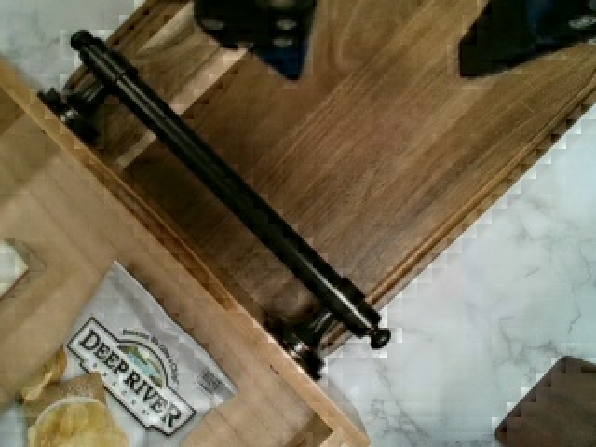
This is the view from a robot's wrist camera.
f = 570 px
Input: Need depth of the chip bag seen at x=118, y=371 from the camera. No need to be exact.
Output: Roughly 40 cm from the viewpoint.
Input: Need depth of the handle seen at x=226, y=190 from the camera. No need to be exact.
Output: Roughly 39 cm from the viewpoint.
Input: Need depth of the spot at x=412, y=326 from the camera. No need to be exact.
Output: Roughly 46 cm from the viewpoint.
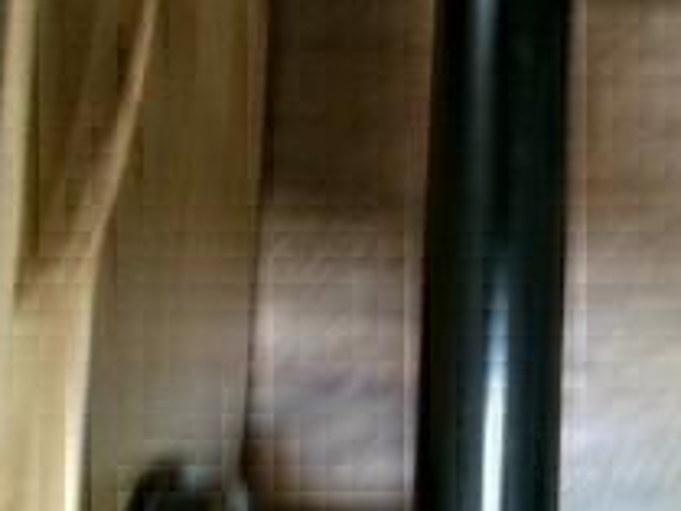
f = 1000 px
Input: Need depth of the spot at x=259, y=310 from the camera. No need to be exact.
Output: Roughly 22 cm from the viewpoint.
Input: Need depth of the spot at x=630, y=222 from the camera. No need to be exact.
Output: Roughly 21 cm from the viewpoint.
Input: Need depth of the spot at x=356, y=327 from the camera. No need to be exact.
Output: Roughly 22 cm from the viewpoint.
